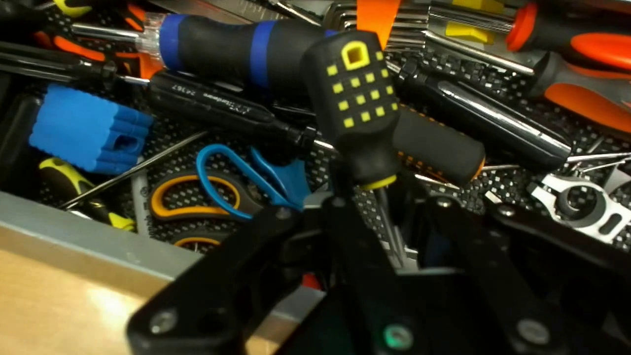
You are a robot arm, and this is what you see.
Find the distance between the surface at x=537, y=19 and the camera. I'd estimate 0.20 m.
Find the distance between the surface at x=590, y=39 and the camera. I'd estimate 0.20 m.
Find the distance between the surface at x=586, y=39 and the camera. I'd estimate 0.20 m.
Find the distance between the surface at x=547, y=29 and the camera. I'd estimate 0.21 m.
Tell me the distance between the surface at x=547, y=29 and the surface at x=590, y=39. approx 0.02 m
